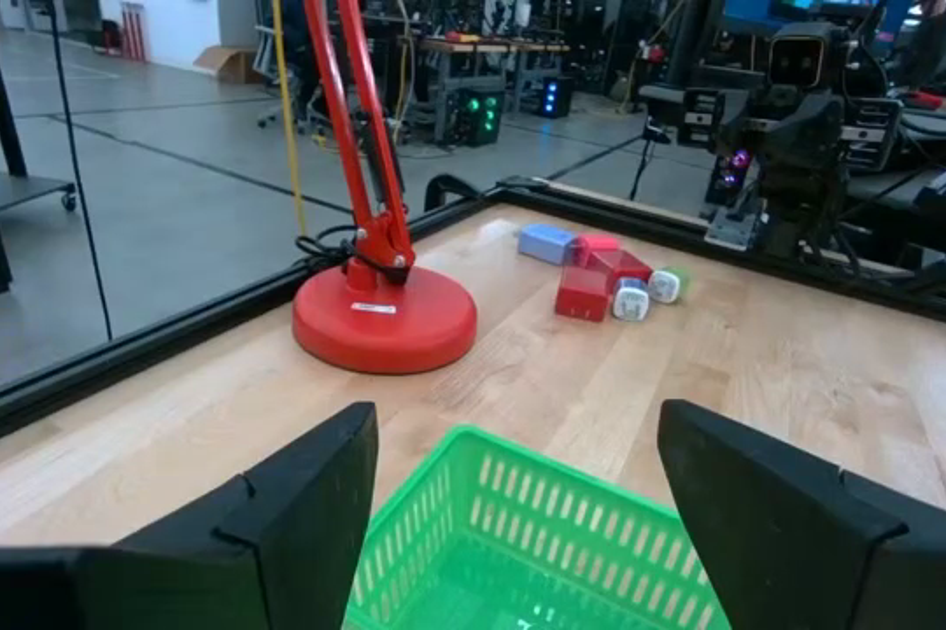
grip width for the red block near (582, 294): 0.041 meters
